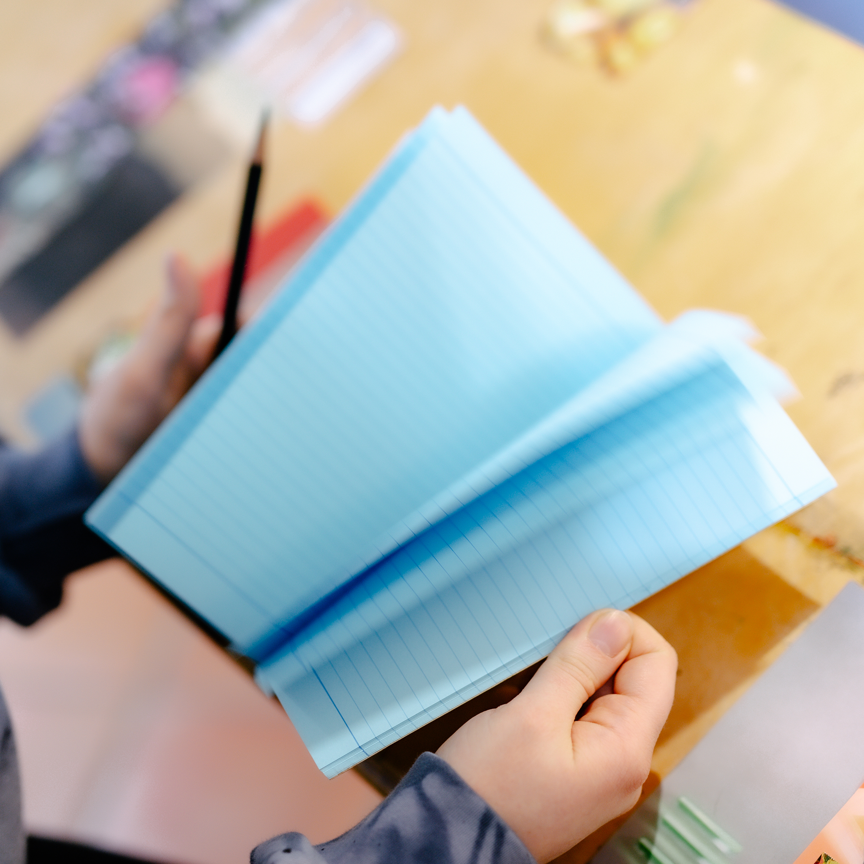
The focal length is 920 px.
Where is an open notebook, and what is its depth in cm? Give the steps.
Position in the image: (450, 451)
Endpoints: (160, 581), (741, 321)
Apparent size = √((741 − 160)² + (581 − 321)²) = 637 px
Real size ≈ 22.5 cm
Depth = focal length × real size / apparent size = 920 × 22.5 / 637 = 32.5 cm
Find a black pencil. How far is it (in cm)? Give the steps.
Position in the image: (241, 245)
Endpoints: (215, 357), (265, 112)
Apparent size = √((265 − 215)² + (357 − 112)²) = 250 px
Real size ≈ 10.2 cm
Depth = focal length × real size / apparent size = 920 × 10.2 / 250 = 37.5 cm
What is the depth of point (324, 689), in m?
0.315
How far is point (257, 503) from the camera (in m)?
0.334
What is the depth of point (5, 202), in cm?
46.0
